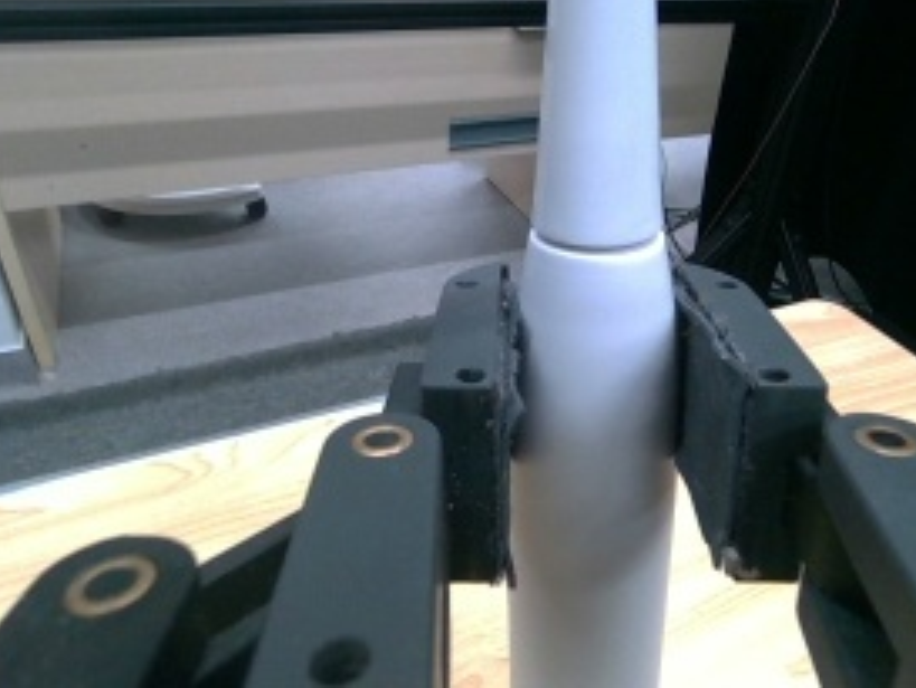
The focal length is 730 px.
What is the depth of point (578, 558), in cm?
9.5
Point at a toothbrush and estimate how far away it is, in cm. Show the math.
Pixel: (595, 320)
Opposite edges: (521, 285), (669, 285)
Apparent size = 669 - 521 = 148 px
Actual size ~ 1.9 cm
Distance from the camera = focal length * actual size / apparent size = 730 * 1.9 / 148 = 9.4 cm
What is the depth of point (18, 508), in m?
0.37
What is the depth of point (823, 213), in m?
1.45
